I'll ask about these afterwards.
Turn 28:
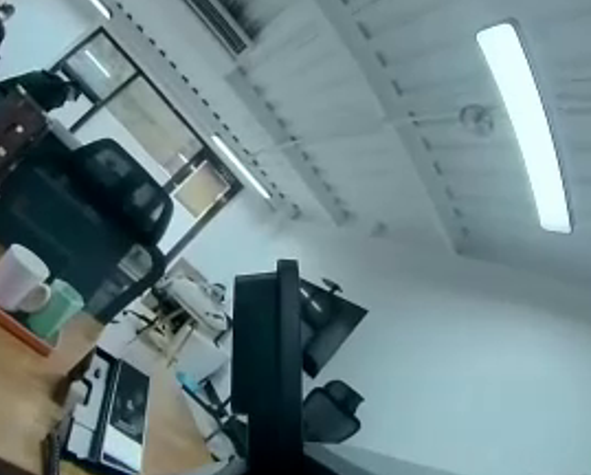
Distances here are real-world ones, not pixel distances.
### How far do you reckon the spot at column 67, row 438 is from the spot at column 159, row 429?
Around 0.27 m, point to point.

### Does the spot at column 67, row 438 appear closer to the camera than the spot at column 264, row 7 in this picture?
yes

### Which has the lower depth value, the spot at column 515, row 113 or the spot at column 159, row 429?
The spot at column 159, row 429, I think.

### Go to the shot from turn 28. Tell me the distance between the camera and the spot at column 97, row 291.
I'd estimate 0.80 m.

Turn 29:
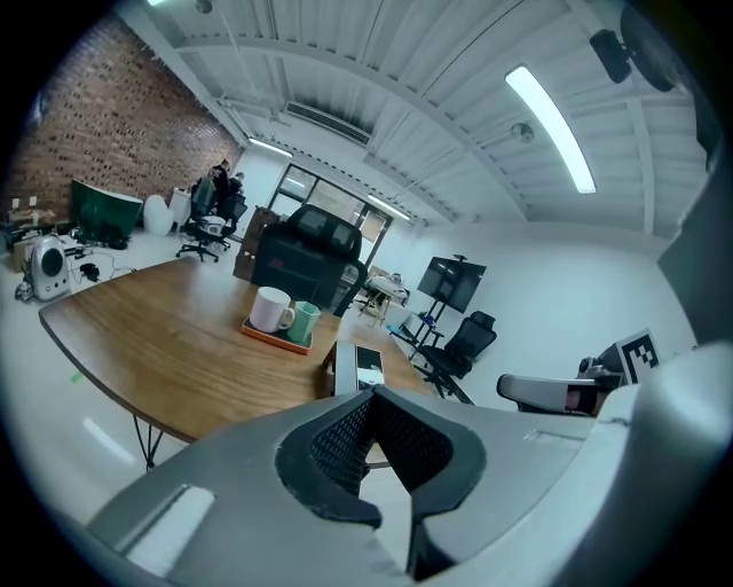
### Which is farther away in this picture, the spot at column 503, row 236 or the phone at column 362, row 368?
Farther: the spot at column 503, row 236

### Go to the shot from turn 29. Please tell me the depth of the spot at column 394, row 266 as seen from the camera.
4.81 m, roughly.

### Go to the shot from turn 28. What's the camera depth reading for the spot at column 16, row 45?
The spot at column 16, row 45 sits about 3.24 m away.

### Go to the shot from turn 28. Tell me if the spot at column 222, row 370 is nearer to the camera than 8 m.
yes

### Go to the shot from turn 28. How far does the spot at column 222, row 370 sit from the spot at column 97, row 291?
About 2.81 m.

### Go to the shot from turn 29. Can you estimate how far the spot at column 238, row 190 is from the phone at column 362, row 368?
Straight line: 3.95 m.

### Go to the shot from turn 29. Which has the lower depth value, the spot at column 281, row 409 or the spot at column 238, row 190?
Going with the spot at column 281, row 409.

